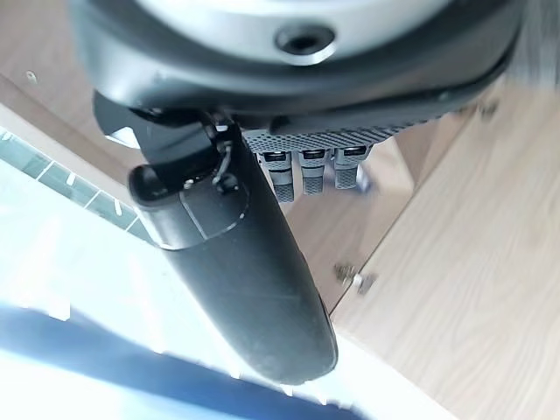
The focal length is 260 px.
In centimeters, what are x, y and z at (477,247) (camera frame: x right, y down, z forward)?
(38.7, 5.7, 51.3)

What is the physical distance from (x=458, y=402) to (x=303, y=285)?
0.544m

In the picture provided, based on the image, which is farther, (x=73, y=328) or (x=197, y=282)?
(x=73, y=328)

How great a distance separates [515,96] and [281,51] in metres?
0.832

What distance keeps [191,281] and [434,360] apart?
1.830 feet

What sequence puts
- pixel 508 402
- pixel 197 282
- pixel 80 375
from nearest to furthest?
pixel 197 282
pixel 80 375
pixel 508 402

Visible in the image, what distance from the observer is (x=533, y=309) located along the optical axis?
1.440ft

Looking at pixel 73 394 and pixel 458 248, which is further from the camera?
pixel 458 248

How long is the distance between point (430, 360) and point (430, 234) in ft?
0.795

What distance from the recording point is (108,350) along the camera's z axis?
0.452ft

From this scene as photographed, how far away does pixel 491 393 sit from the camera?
41.8 cm

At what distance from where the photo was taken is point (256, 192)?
61 mm

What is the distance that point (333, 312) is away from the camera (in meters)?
0.579

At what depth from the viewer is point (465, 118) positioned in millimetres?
638

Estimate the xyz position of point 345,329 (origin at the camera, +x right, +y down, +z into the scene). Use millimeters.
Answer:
(140, 234, 553)

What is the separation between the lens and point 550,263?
17.86 inches

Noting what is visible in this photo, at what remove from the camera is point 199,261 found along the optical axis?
61 millimetres

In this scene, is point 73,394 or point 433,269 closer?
point 73,394

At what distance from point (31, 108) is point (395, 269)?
0.609m

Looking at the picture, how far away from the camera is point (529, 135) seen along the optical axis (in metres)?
0.559

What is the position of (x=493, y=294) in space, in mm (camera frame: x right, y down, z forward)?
(385, 137, 472)

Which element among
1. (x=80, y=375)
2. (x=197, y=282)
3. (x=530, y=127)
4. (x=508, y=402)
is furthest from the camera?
(x=530, y=127)

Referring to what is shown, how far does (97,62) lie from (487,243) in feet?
2.094
